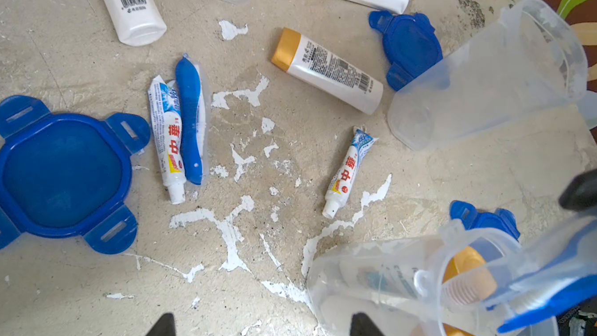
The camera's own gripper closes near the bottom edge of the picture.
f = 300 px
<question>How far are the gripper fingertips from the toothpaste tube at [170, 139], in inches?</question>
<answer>6.7 inches</answer>
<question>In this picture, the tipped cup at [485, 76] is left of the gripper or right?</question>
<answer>right</answer>
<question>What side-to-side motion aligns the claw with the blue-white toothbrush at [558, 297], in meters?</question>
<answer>right by 0.117 meters</answer>
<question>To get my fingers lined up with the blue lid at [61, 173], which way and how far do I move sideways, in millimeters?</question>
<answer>left by 146 millimeters</answer>
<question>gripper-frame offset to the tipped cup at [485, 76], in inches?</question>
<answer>right by 6.8 inches, up by 1.6 inches and forward by 6.9 inches</answer>
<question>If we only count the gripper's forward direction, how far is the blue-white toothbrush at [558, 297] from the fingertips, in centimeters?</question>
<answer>2.1 centimeters</answer>
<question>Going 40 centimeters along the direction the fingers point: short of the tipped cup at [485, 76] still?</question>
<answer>no</answer>
